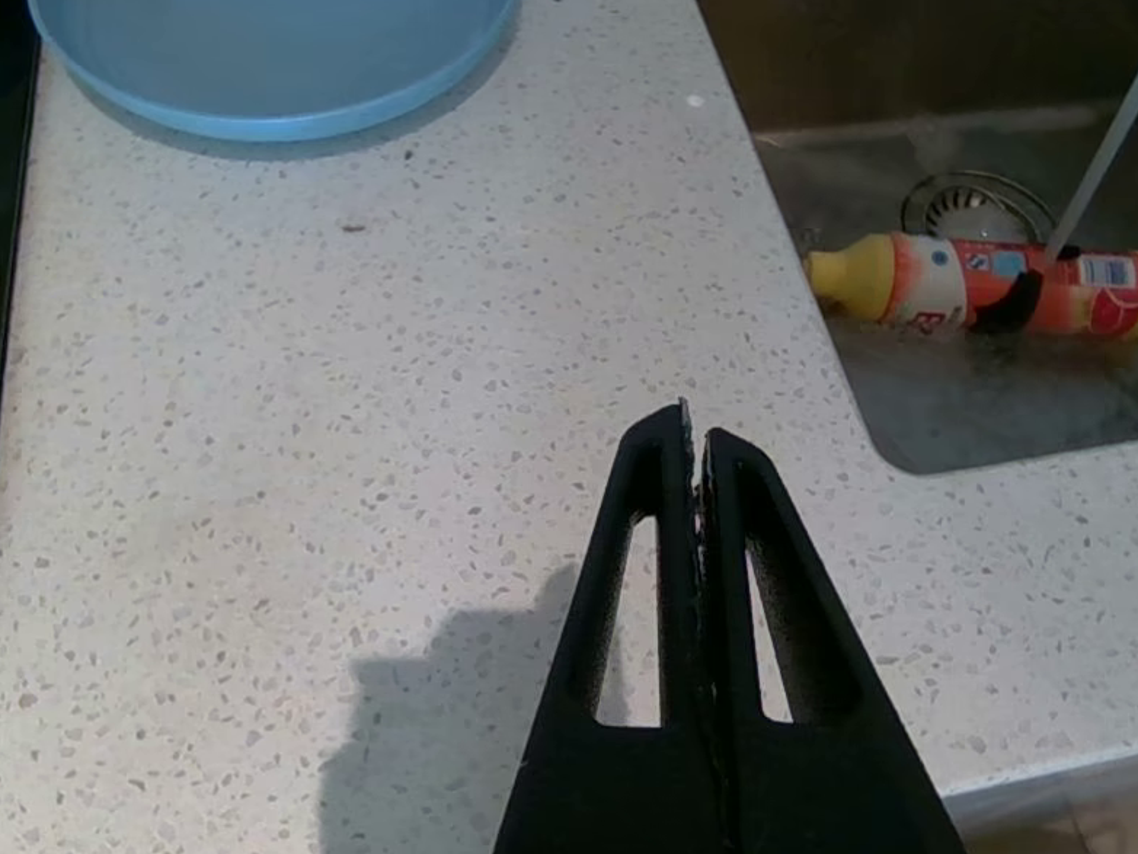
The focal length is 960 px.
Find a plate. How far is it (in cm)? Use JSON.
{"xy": [259, 45], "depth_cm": 38.4}
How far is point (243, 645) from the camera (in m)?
0.264
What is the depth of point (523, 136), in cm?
37.4
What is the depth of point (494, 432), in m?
0.305
